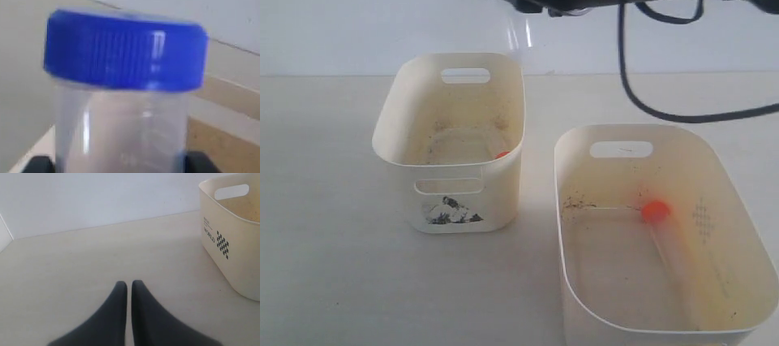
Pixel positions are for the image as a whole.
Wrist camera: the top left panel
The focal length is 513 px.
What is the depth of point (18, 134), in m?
0.56
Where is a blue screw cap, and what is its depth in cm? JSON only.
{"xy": [124, 51], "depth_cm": 9.5}
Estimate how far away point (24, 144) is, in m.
0.54
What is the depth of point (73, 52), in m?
0.10
